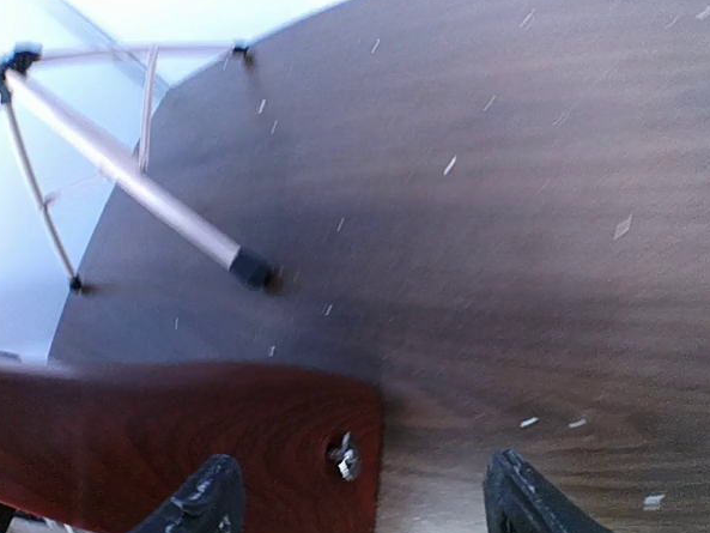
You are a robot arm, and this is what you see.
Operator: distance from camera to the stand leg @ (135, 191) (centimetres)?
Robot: I'd estimate 26.1 centimetres.
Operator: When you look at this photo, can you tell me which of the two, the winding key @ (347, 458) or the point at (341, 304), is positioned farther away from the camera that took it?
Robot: The point at (341, 304) sits farther back.
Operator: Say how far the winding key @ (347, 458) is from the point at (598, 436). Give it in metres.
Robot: About 0.110 metres apart.
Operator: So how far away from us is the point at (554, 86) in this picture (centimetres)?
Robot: Looks like 21.6 centimetres.
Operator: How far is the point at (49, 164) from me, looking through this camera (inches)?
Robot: Roughly 21.6 inches.
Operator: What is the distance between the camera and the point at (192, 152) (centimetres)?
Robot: Approximately 45.1 centimetres.
